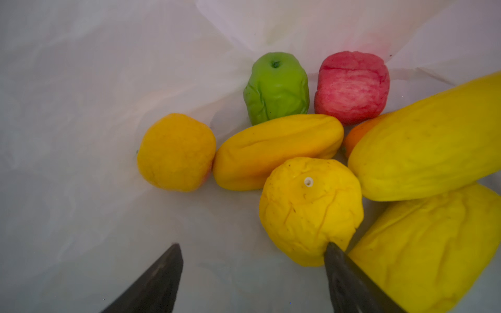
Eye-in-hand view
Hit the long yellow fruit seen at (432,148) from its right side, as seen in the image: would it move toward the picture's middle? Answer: yes
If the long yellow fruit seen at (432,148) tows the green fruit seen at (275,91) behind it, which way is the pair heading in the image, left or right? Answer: right
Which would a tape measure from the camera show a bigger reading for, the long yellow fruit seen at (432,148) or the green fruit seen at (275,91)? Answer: the green fruit
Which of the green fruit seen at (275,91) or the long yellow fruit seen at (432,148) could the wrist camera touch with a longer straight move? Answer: the green fruit
